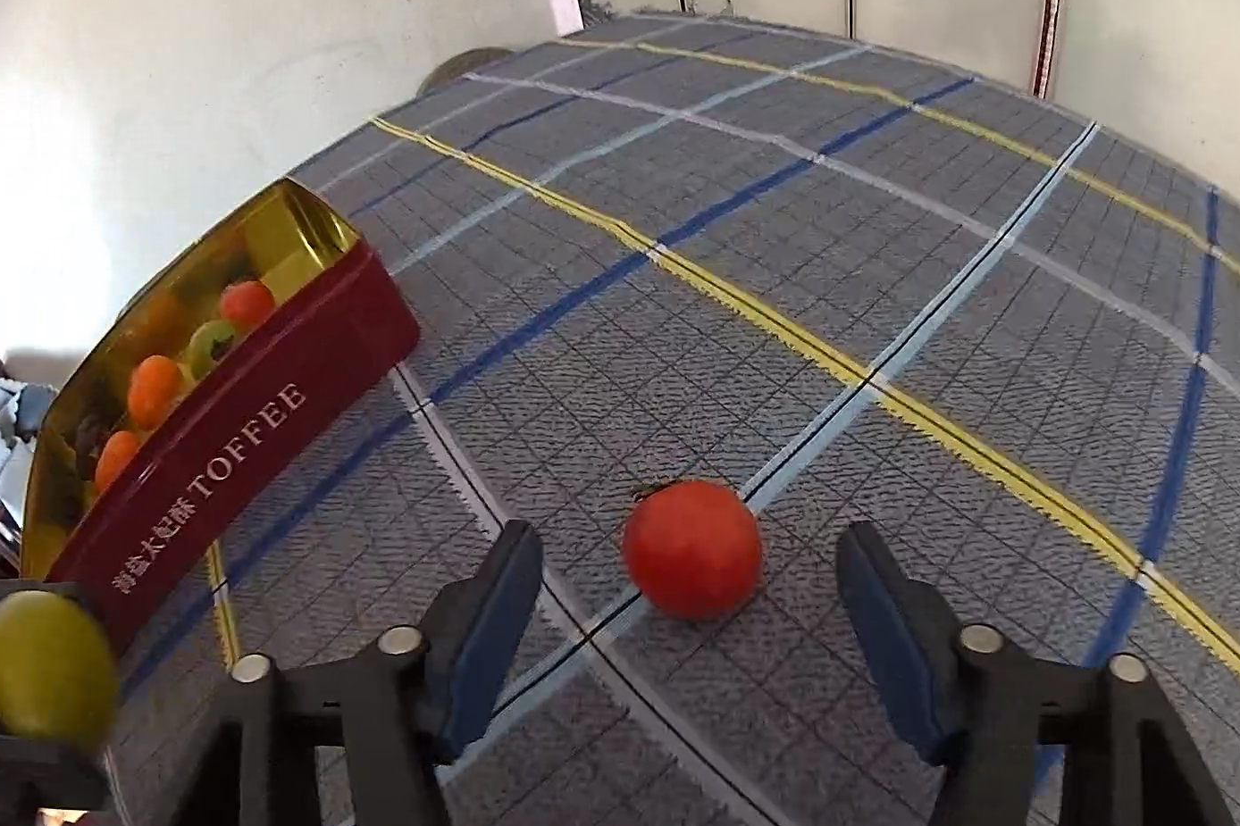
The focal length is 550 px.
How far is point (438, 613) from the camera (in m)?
0.08
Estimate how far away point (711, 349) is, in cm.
18.1
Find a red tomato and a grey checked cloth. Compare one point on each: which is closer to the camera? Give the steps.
Red tomato: pixel (691, 548), depth ≈ 11.1 cm
Grey checked cloth: pixel (959, 281), depth ≈ 18.9 cm
Depths: 11.1 < 18.9
Closer: red tomato
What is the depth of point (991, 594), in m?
0.12
